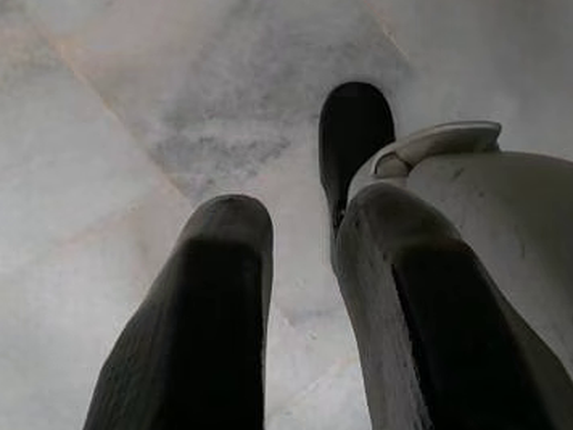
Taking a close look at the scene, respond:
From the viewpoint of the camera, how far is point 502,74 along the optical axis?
615mm

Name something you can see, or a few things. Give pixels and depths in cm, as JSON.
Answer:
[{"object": "pale marble floor", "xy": [29, 29], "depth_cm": 62.5}]

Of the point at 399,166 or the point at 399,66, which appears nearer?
the point at 399,166

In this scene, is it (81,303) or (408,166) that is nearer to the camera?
(408,166)

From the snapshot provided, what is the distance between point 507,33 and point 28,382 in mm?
603

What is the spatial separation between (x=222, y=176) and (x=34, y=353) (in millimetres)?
280

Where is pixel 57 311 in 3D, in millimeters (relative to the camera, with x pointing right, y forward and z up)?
(-240, 681, -100)

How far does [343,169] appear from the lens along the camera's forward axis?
0.615 m

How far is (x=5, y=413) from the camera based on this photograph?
27.81 inches

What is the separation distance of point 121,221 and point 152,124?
0.103 metres

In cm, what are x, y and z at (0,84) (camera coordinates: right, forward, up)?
(-28.7, 63.6, 13.1)

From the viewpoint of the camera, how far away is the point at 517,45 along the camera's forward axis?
0.611 m

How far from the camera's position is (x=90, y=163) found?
647mm

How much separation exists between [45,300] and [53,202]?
10.5cm

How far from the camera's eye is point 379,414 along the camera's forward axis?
8.2cm

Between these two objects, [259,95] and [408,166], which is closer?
[408,166]

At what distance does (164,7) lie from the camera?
2.016 ft

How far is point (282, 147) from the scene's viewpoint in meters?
0.634
